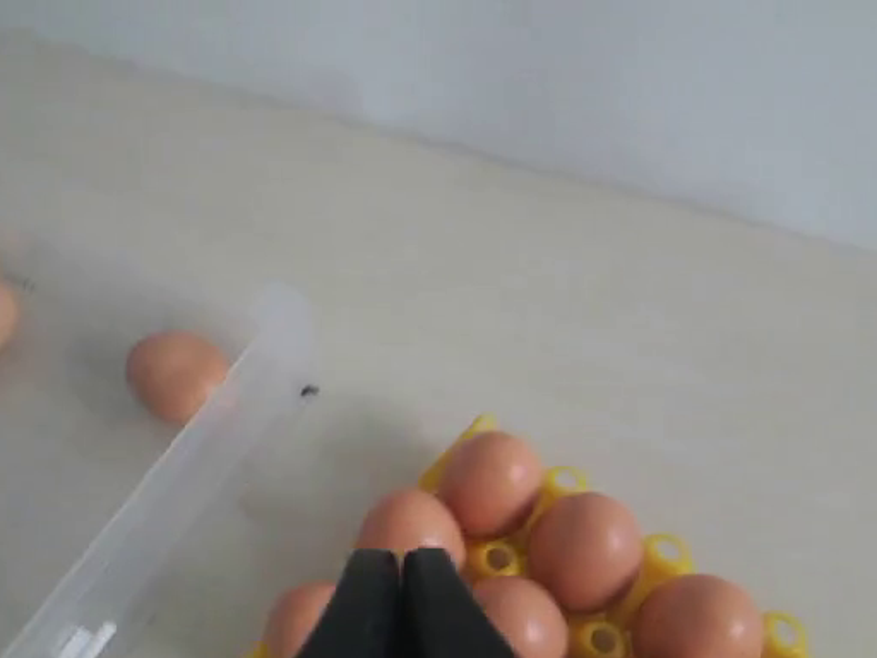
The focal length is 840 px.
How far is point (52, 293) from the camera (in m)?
0.470
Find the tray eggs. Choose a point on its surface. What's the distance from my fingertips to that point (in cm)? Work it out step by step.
Where the fingertips would meet: at (398, 616), depth ≈ 12.0 cm
Tray eggs: at (583, 545), depth ≈ 30.9 cm
Ahead = object depth − fingertip depth = 30.9 − 12.0 = 18.9 cm
Right of the fingertips ≈ 7.0 cm
Down from the fingertips ≈ 2.7 cm
Straight-line distance = √(ahead² + right² + down²) = √(18.9² + 7.0² + 2.7²) = 20.3 cm
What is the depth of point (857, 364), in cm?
43.9
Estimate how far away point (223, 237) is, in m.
0.496
